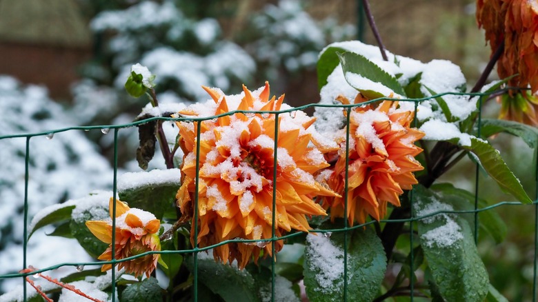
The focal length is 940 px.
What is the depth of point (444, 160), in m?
0.87
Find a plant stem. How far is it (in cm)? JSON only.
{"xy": [162, 135], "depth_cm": 81.1}
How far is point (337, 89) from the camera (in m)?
0.87
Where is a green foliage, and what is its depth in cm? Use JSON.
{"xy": [498, 169], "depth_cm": 80.3}
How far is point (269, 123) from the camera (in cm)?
73.6
